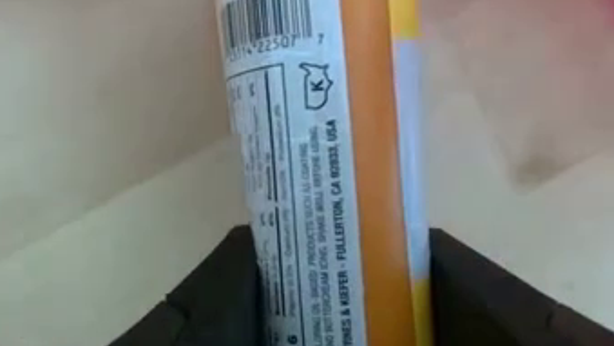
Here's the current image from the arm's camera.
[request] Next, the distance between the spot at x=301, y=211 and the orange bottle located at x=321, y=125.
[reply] 1.2 centimeters
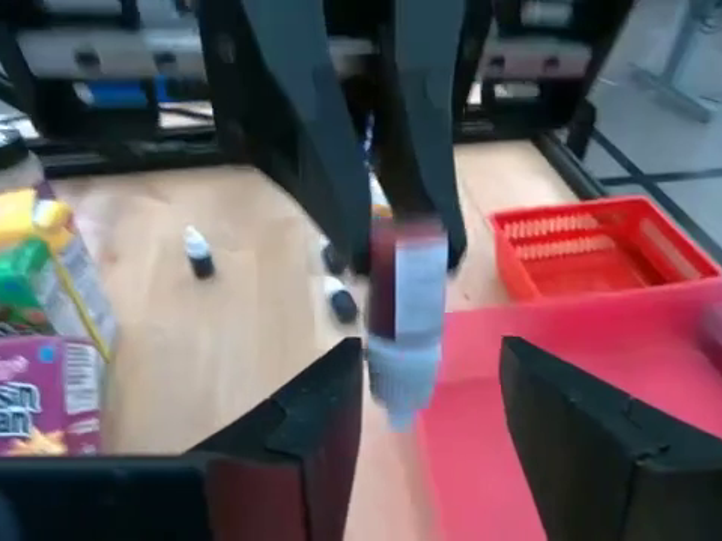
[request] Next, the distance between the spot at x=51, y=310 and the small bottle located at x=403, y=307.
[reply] 28.5 centimeters
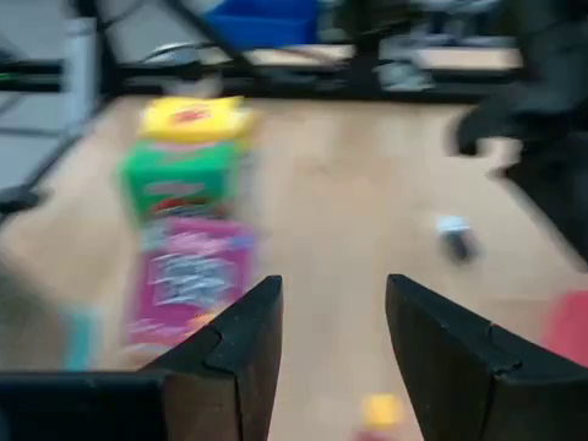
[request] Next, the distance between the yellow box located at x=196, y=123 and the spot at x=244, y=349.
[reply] 24.9 centimeters
